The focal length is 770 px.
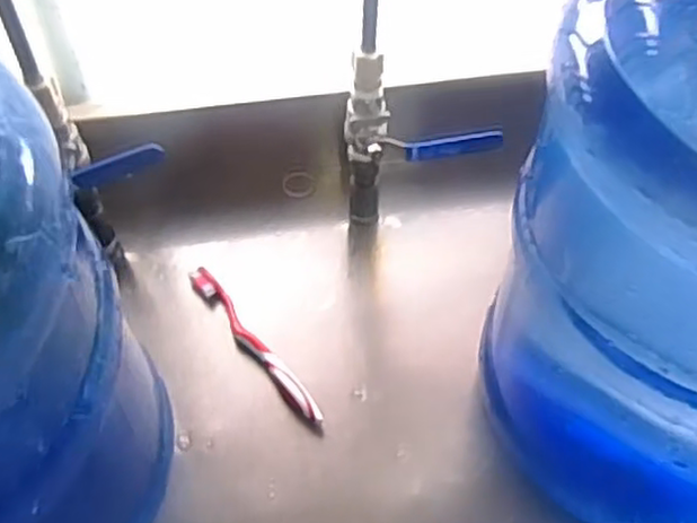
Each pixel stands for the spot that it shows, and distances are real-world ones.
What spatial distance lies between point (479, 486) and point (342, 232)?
27.6 centimetres

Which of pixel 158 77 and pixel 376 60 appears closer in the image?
pixel 376 60

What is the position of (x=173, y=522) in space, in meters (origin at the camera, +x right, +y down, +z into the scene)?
(-0.133, 0.198, 0.588)

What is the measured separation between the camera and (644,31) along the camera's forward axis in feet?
1.168

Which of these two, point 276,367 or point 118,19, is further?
point 118,19

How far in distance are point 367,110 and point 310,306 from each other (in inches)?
7.24

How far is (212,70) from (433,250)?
13.75 inches

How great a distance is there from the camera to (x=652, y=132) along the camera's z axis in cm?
32.3

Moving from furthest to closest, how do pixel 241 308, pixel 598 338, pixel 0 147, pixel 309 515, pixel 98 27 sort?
pixel 98 27 > pixel 241 308 > pixel 309 515 > pixel 598 338 > pixel 0 147

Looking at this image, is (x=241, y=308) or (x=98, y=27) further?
(x=98, y=27)

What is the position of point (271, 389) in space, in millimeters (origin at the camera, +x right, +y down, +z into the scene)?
(-65, 107, 649)

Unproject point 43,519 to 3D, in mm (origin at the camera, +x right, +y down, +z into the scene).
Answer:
(-152, 128, 385)

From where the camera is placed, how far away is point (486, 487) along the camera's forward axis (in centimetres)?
59.9

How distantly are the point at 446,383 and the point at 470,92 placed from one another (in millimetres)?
282

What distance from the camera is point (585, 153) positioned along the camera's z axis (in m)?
0.347

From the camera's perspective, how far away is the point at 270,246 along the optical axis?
73.4 cm

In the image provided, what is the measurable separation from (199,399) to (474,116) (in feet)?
1.212

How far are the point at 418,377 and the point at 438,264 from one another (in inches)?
4.58

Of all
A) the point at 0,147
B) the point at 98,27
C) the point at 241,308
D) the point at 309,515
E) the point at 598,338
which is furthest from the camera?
the point at 98,27

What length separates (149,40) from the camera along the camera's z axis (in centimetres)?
82.7

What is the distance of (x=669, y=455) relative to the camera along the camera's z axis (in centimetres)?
51.2

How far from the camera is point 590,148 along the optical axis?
0.344 m

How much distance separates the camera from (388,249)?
0.741 metres
